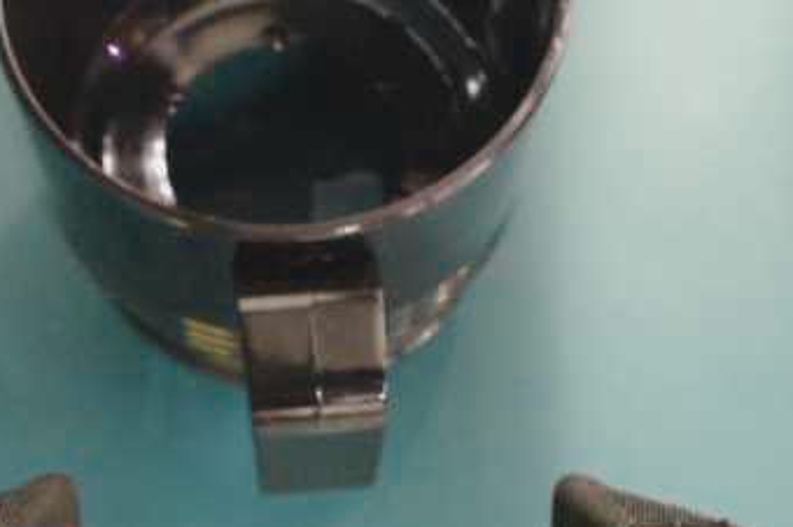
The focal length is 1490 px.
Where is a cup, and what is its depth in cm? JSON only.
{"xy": [283, 87], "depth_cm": 23.9}
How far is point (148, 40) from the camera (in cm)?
23.4
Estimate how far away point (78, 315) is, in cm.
23.6
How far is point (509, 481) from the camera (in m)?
0.230
